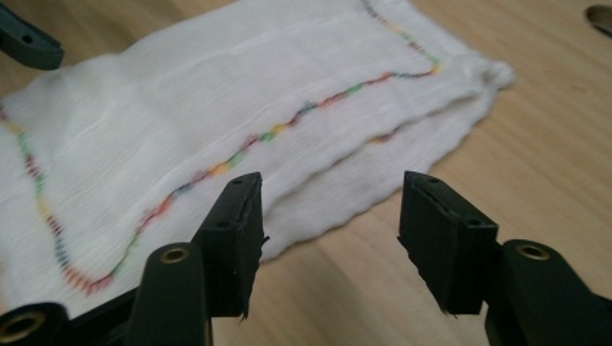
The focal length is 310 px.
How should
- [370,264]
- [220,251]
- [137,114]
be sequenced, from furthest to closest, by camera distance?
[137,114] > [370,264] > [220,251]

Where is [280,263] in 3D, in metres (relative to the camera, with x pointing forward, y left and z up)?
(0.134, 0.011, -0.039)

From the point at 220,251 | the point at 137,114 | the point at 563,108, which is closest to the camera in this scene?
the point at 220,251

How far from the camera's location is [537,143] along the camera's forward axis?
0.585 feet

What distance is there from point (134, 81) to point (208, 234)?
13.9 cm

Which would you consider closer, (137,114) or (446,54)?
(137,114)

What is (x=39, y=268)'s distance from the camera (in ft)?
0.410

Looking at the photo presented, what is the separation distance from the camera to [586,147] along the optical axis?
18.0 centimetres

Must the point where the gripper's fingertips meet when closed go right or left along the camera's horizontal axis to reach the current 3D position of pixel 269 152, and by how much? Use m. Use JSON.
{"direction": "left", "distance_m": 0.027}

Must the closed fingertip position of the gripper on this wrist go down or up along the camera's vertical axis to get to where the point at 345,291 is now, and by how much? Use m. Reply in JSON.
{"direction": "down", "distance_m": 0.043}

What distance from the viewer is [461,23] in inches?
9.05

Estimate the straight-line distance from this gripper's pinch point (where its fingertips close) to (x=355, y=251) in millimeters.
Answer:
41

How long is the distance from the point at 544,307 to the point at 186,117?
0.515ft

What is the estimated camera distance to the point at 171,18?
208 mm

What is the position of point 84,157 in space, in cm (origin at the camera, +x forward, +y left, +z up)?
(15.1, 10.7, 0.7)

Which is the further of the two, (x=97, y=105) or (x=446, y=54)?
(x=446, y=54)

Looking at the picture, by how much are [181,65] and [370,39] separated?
123 mm

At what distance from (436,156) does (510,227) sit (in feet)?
0.159

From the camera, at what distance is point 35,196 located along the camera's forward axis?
139mm

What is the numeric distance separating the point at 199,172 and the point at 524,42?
0.790 feet

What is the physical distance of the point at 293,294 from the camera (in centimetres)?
12.8

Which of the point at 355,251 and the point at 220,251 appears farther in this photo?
the point at 355,251

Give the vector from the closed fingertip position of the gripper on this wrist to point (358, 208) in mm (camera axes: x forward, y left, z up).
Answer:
(36, -16, -10)

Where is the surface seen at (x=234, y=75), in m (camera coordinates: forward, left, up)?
(0.182, 0.041, 0.056)

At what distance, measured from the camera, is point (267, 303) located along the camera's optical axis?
0.125 m

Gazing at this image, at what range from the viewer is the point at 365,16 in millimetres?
225

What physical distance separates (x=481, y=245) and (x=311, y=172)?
9.6cm
